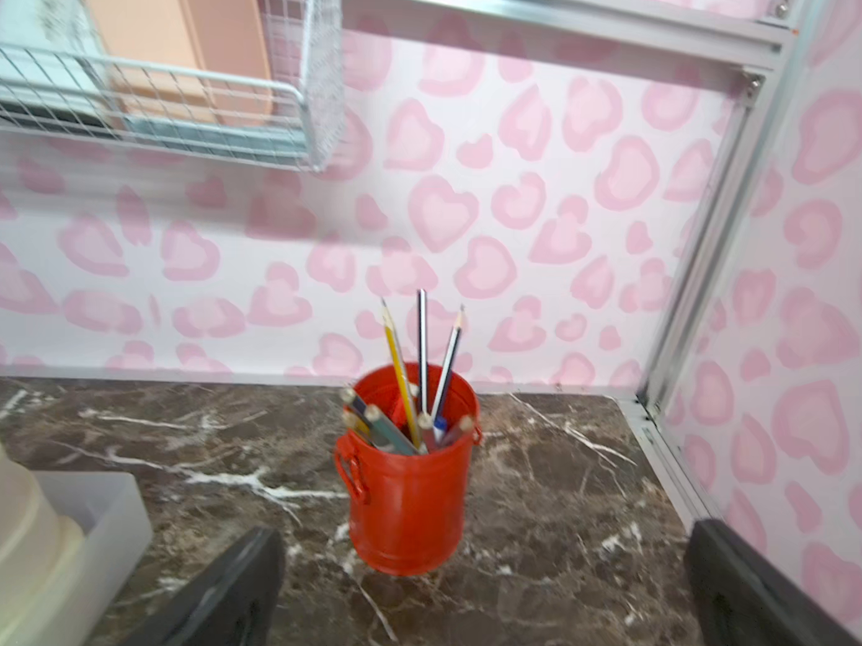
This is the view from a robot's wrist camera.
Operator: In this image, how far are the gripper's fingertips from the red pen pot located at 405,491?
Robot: Roughly 18.7 cm
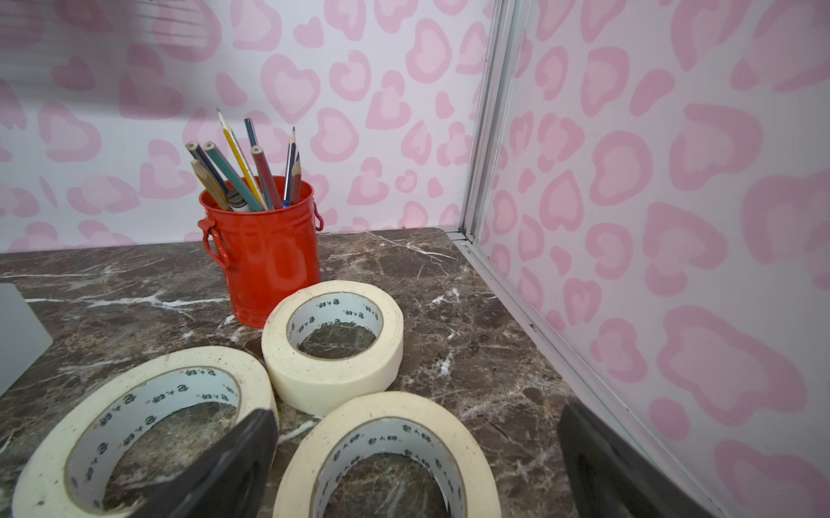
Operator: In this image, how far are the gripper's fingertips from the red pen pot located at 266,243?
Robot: Roughly 20.2 cm
